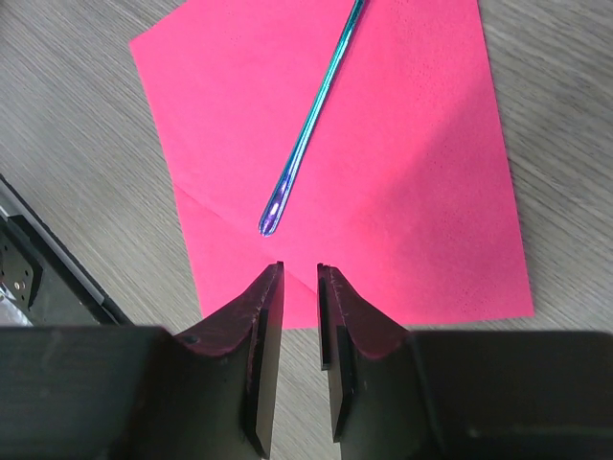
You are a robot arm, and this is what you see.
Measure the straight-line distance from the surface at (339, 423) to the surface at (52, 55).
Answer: Close to 34.3 centimetres.
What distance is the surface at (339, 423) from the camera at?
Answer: The camera is 7.8 centimetres from the surface at (339, 423).
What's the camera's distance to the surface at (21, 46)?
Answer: Depth: 30.6 centimetres.
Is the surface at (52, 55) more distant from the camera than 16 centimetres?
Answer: yes
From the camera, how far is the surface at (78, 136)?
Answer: Its depth is about 29.9 centimetres.
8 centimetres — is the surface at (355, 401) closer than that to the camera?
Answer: yes
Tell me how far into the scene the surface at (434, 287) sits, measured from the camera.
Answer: 18.4 centimetres.
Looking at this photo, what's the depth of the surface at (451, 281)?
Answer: 17.9 centimetres or so.
